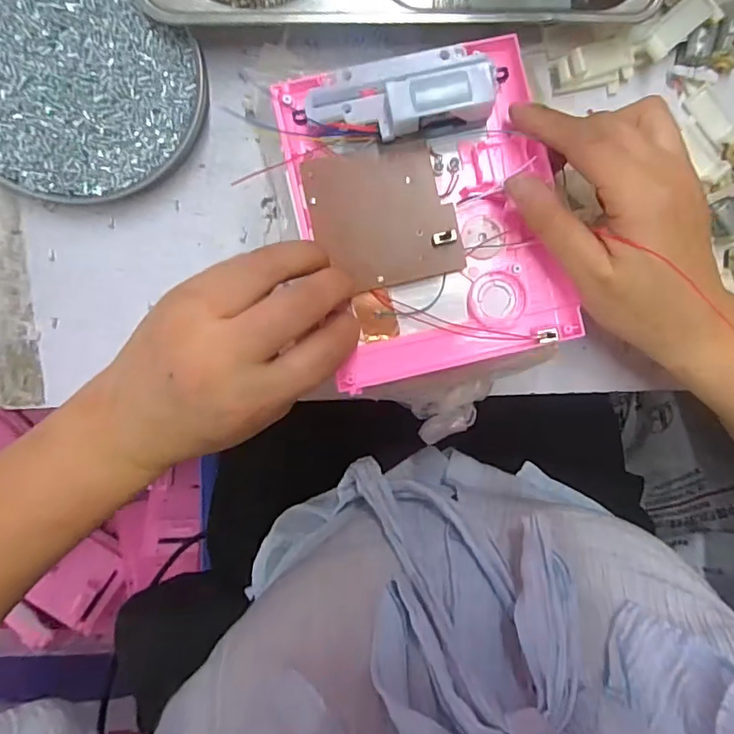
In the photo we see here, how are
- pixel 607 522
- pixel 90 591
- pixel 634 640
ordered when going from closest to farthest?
pixel 634 640 → pixel 607 522 → pixel 90 591

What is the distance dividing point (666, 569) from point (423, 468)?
6.33 inches

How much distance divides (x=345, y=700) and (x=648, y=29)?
37.9 centimetres

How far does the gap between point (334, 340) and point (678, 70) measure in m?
0.28

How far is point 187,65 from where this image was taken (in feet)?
0.94

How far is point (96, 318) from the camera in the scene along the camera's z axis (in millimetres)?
341

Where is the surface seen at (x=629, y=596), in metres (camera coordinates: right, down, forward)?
(0.121, 0.102, 0.239)

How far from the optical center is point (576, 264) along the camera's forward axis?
0.772ft

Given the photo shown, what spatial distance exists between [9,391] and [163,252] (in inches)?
4.93

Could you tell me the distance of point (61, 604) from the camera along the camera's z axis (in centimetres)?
86.8

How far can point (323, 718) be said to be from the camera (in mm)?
218

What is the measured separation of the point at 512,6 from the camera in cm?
28.8

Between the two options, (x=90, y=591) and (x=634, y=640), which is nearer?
(x=634, y=640)

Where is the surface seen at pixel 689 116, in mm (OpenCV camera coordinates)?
(210, -163, 300)

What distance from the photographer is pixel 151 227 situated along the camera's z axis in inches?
12.84

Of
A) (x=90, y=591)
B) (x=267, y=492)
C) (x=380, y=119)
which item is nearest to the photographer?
(x=380, y=119)

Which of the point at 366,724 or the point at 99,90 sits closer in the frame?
the point at 366,724

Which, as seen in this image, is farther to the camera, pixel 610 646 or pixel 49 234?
pixel 49 234

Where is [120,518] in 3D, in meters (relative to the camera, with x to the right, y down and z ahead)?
(-0.352, 0.212, 0.859)

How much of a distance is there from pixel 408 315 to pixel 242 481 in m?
0.30

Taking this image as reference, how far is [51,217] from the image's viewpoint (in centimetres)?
32.7

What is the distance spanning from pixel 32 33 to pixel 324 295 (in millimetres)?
220

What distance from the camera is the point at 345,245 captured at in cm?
27.7
